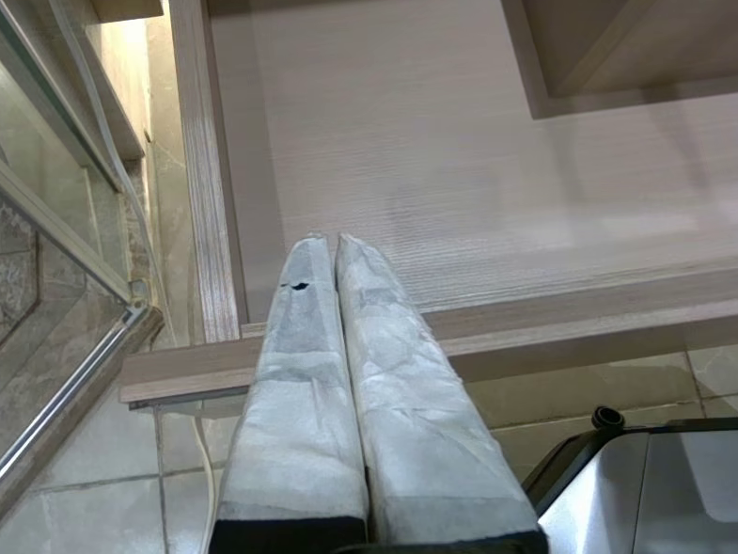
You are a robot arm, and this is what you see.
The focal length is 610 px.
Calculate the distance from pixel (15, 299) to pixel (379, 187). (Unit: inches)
17.0
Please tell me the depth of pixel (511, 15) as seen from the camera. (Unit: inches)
20.0
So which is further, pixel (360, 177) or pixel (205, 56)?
pixel (360, 177)
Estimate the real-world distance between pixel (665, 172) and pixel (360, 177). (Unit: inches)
8.9
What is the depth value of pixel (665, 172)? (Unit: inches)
19.4
